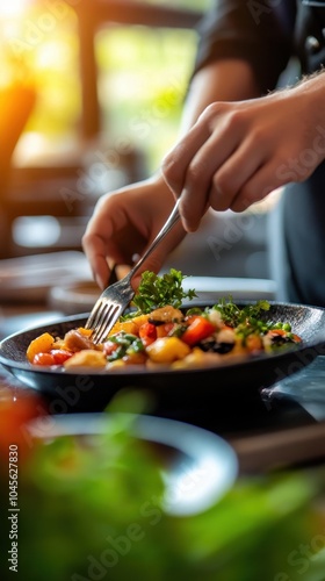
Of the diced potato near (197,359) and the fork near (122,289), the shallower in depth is the diced potato.
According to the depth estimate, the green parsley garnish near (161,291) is 1.151 meters from the camera.
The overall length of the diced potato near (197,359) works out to 0.038 meters.
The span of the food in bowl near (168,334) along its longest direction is 0.213 meters.
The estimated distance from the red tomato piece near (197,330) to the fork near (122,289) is 0.167 meters.
